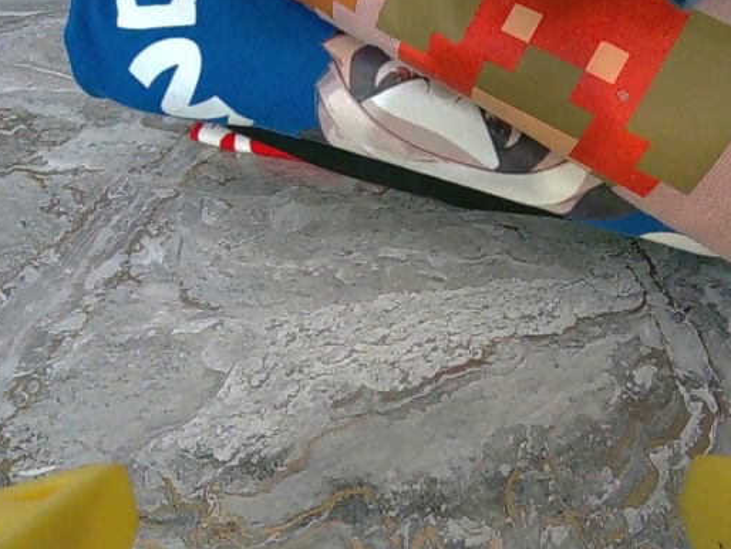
(1) For pixel column 495, row 315 and pixel column 615, row 440, whose distance to the camera is larger?
Solution: pixel column 495, row 315
(2) How far does the camera sit from pixel column 501, row 394?
Solution: 16.2 cm
(3) What margin of depth does pixel column 215, row 285 have over pixel column 238, row 68?
Solution: 3.4 cm
(4) camera to pixel column 659, row 299 distance pls
Solution: 17.8 cm
(5) I need to know if pixel column 512, row 319 is closer than 10 cm to the camera. Yes or no?
Solution: no
(6) how far away is pixel column 215, row 285 from pixel column 512, row 319
Solution: 10.2 cm
